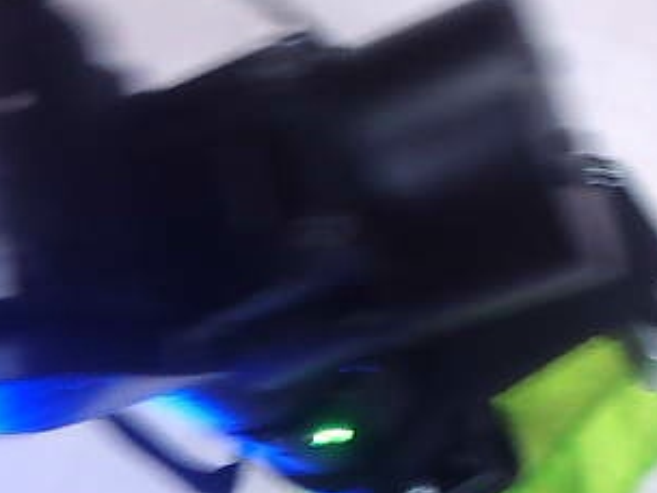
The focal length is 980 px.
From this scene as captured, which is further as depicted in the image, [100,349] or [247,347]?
[247,347]

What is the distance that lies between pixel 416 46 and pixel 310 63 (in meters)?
0.02

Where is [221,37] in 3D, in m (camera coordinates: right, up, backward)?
(-0.043, 0.084, -0.408)

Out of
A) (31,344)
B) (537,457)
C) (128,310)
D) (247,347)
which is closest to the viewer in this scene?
(31,344)

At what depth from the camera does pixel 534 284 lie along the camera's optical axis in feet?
0.57

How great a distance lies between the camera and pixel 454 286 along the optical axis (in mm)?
174

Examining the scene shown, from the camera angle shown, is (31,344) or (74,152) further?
(74,152)

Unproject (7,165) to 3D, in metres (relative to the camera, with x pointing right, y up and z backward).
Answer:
(-0.044, 0.011, -0.143)

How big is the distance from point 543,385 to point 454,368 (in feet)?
0.34

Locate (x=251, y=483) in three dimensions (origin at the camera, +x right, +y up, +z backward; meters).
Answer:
(-0.028, -0.088, -0.364)

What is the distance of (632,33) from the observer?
0.42 meters

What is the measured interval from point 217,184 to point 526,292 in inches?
2.27

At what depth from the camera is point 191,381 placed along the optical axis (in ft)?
0.59

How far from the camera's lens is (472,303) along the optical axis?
175mm

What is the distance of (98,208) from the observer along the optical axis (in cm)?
16.0

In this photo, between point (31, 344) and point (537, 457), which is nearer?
point (31, 344)

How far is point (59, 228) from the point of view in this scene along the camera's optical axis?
14.6 centimetres

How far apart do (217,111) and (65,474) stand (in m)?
0.23

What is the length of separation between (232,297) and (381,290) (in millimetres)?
26

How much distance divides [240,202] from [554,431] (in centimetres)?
21.6

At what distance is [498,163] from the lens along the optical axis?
0.550ft

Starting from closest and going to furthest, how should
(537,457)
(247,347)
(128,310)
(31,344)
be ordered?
(31,344) < (128,310) < (247,347) < (537,457)

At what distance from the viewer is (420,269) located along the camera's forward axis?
17.3 cm
